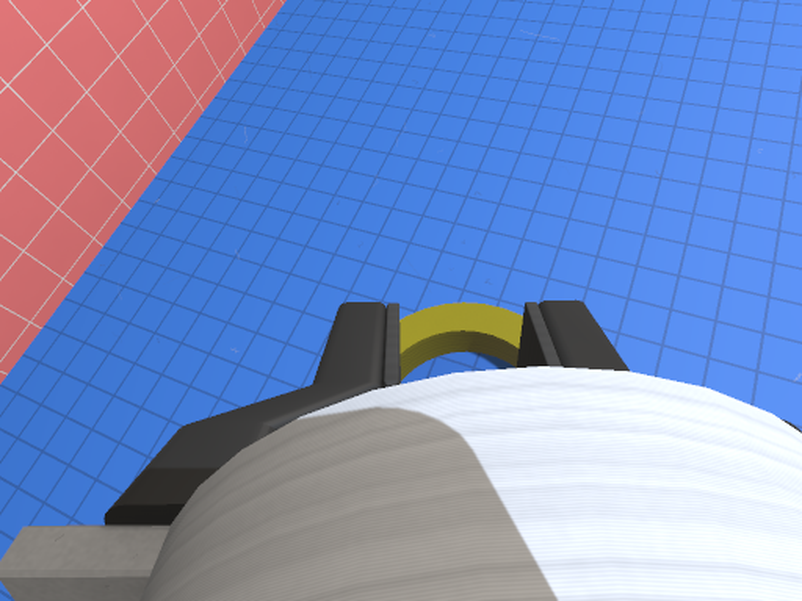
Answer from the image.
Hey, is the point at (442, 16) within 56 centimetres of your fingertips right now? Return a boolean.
True

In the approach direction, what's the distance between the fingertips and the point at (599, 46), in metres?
0.289 metres

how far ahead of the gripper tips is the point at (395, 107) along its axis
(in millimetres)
275 millimetres

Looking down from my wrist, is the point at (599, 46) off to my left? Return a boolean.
False

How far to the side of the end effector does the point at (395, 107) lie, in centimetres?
1.6 centimetres left

